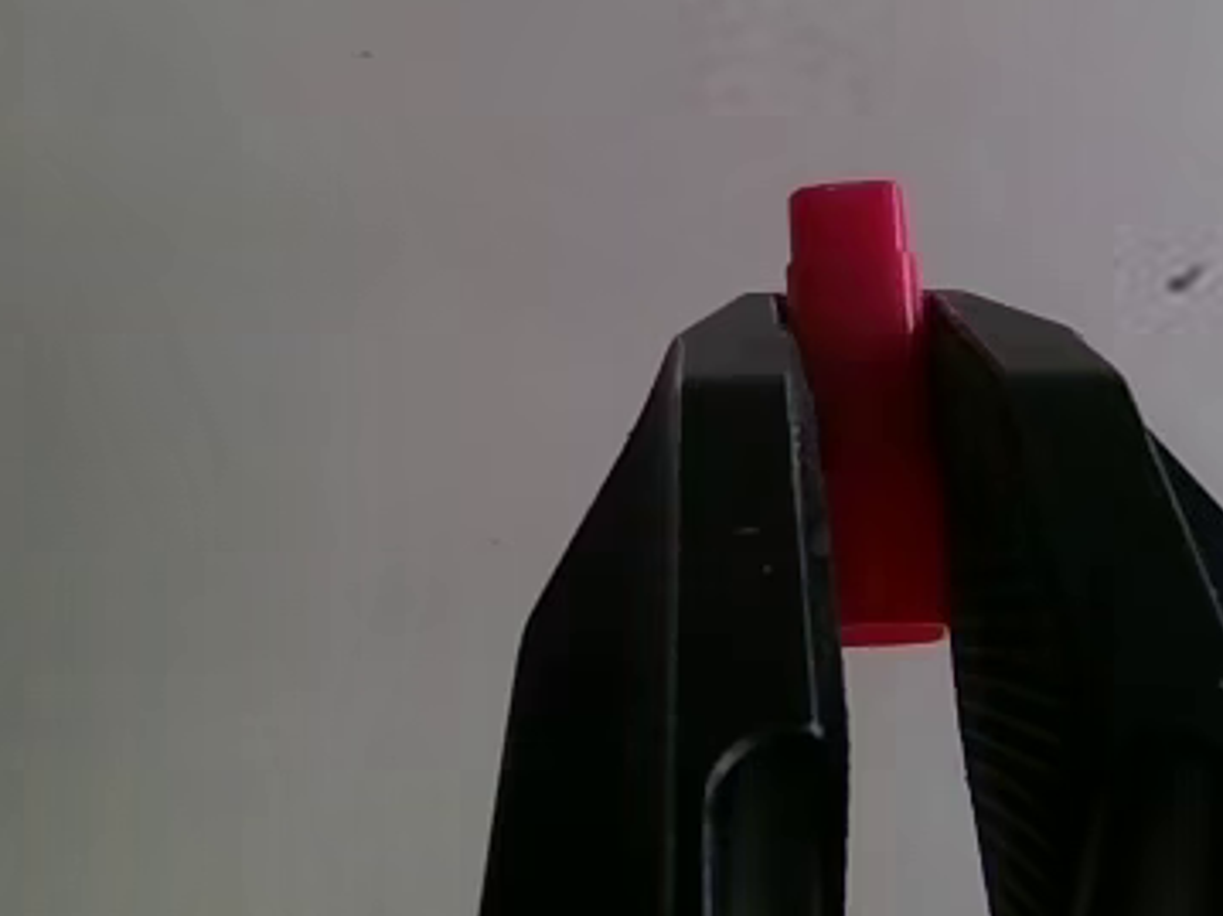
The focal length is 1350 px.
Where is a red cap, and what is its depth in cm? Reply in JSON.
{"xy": [856, 277], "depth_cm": 9.7}
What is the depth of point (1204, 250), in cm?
19.0
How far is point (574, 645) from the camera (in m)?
0.065
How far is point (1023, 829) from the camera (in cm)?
7.0
